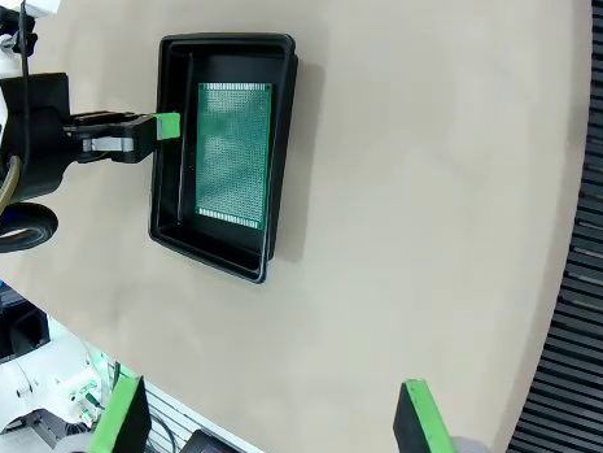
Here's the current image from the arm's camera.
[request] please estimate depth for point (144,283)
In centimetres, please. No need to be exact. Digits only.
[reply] 49
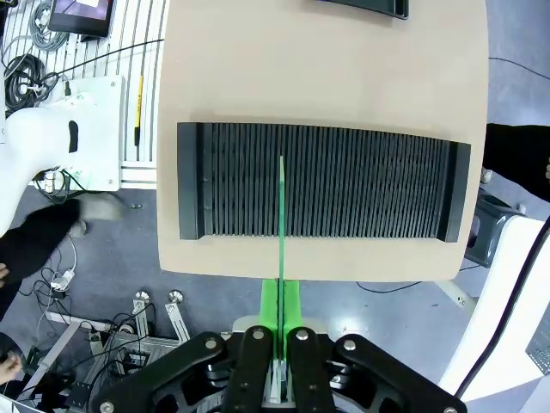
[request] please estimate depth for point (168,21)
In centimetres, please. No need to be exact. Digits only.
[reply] 41
